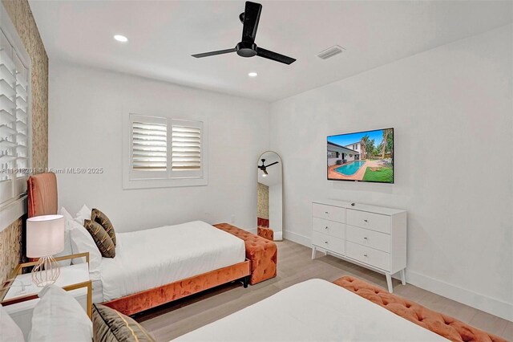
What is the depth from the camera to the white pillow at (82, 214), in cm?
280.8
